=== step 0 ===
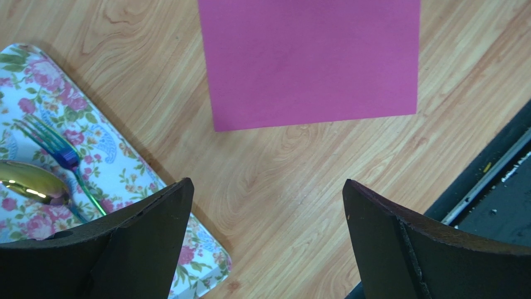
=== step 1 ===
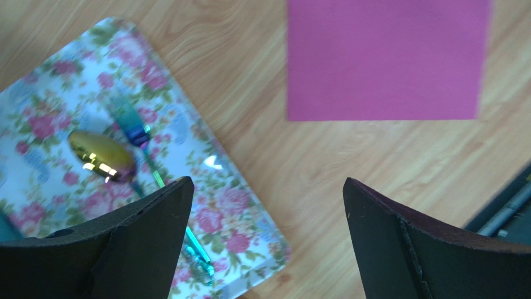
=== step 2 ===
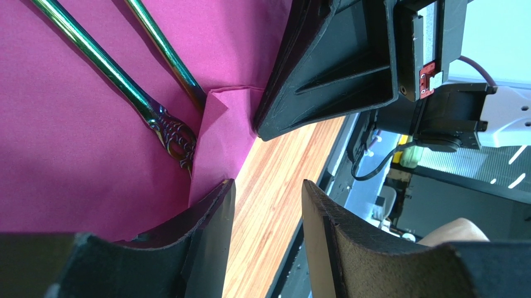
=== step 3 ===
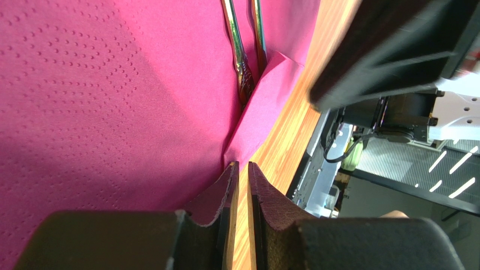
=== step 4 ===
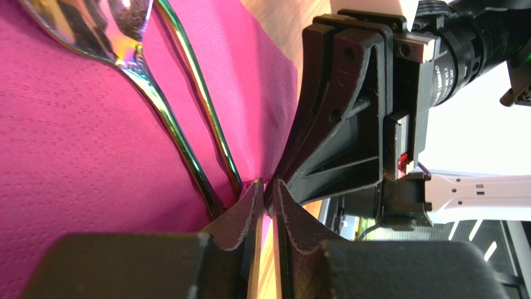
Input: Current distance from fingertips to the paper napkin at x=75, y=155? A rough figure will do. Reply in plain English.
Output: My estimate: 0.10 meters.
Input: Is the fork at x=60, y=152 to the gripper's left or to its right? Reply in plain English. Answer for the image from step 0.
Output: I'm going with left.
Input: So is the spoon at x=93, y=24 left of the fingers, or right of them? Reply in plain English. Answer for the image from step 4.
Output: Confirmed: left.
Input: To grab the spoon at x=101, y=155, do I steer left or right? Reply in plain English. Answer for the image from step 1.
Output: That's left.
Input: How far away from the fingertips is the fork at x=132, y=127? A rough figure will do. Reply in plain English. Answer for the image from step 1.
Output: It's 0.18 meters.
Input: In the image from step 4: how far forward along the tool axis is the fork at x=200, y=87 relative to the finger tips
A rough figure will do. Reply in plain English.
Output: I'd say 0.01 meters.
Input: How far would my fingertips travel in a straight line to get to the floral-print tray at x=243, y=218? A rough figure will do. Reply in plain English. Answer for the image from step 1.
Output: Looks like 0.15 meters.
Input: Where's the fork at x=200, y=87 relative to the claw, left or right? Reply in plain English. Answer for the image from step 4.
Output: Left, I think.
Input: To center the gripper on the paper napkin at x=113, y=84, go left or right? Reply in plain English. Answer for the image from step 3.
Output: Left, that's it.
